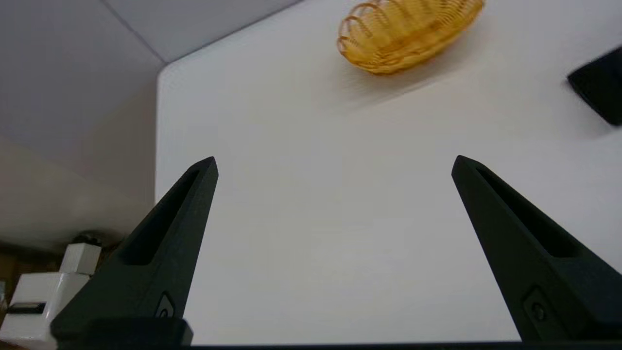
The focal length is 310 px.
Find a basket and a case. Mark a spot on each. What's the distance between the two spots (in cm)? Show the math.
Basket: at (408, 35), depth ≈ 40.9 cm
Case: at (600, 87), depth ≈ 30.6 cm
Offset in the image plane ≈ 18.7 cm
Depth offset = 40.9 - 30.6 = 10.3 cm
Straight-line distance = sqrt(offset in the image plane^2 + depth offset^2) = sqrt(18.7^2 + 10.3^2) = 21.3 cm
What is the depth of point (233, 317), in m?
0.349
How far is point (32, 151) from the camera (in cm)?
70.2
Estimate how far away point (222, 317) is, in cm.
35.3
